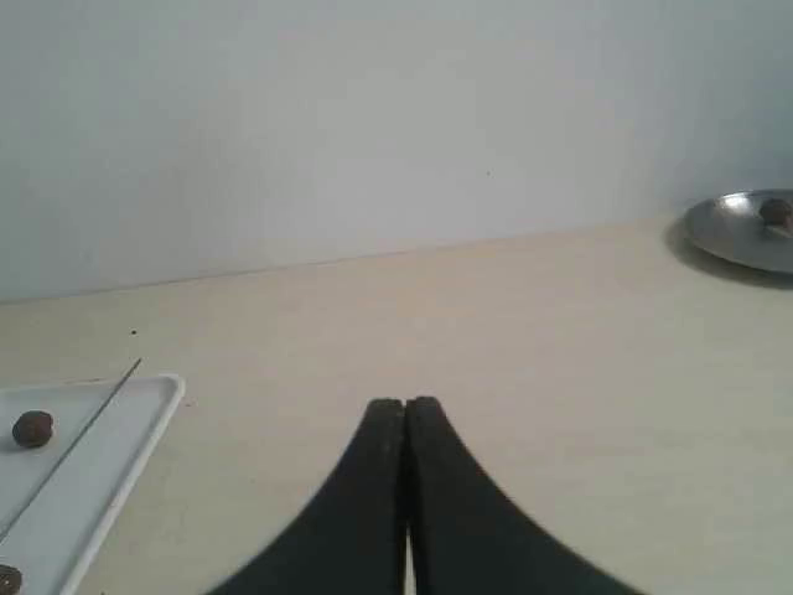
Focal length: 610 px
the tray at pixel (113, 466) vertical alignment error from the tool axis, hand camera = 7.9 inches down
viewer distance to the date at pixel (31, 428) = 17.7 inches
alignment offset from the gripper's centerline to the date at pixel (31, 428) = 10.3 inches left; 7.5 inches down
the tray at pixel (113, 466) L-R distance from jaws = 7.6 inches left
